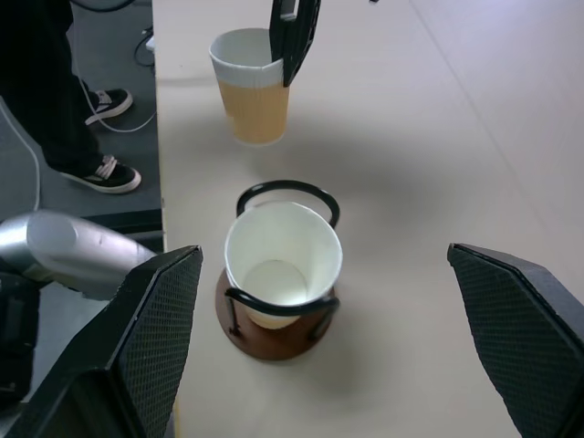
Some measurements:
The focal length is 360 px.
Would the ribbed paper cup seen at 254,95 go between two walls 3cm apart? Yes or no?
no
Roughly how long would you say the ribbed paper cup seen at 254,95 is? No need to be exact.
approximately 10cm
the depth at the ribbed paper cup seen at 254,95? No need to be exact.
approximately 30cm
